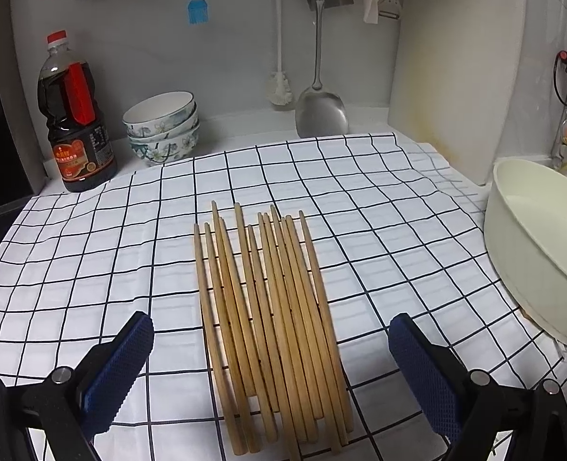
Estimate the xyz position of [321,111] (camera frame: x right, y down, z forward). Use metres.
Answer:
(0.062, -0.190, 0.441)

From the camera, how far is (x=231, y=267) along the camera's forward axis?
0.868 ft

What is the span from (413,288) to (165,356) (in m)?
0.220

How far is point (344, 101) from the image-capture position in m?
0.541

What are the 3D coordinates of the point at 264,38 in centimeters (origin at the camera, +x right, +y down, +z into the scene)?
(-2.8, -32.5, 41.9)

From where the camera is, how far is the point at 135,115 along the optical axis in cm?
38.5

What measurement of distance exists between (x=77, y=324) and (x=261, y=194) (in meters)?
0.255

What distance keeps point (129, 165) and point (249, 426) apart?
1.440 ft

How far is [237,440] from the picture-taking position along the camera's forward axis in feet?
0.489

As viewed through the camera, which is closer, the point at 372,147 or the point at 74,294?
the point at 74,294

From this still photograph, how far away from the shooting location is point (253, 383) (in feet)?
0.601

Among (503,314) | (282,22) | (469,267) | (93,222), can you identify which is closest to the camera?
(503,314)

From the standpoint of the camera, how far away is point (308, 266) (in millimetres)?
271

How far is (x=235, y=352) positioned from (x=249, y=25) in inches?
18.68

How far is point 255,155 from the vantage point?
40.7 cm

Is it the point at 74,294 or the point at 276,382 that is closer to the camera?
the point at 276,382

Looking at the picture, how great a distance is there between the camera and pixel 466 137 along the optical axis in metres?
0.396

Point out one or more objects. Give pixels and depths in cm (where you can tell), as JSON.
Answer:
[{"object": "checked cloth", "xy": [367, 209], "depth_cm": 33.7}, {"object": "soy sauce bottle", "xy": [76, 118], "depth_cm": 32.1}, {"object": "basin", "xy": [558, 257]}, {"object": "hanging spatula", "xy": [322, 104], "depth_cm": 44.0}, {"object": "cutting board", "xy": [458, 56], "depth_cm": 35.4}]
